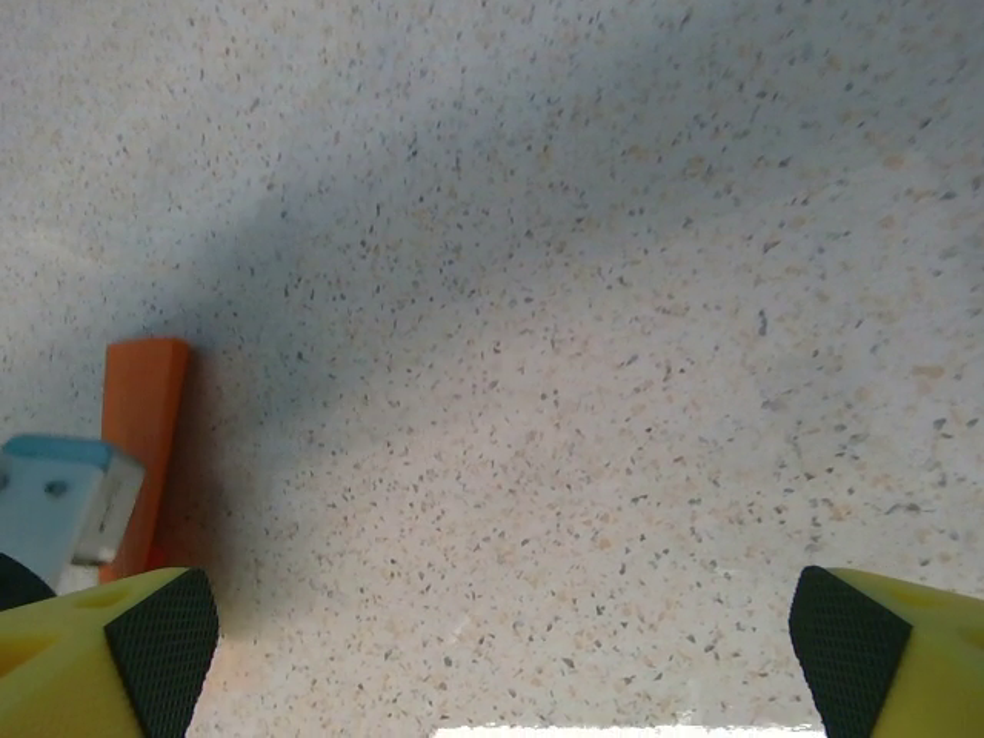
Input: How far forward is the paper at (143, 432), measured from the fingertips along where the gripper points in cm? No need to be exact.
Output: 19 centimeters
Input: how far left or right do the fingers have to go to be in line with the paper at (143, 432)
In cm, please. No need to be exact.
Output: left 18 centimeters
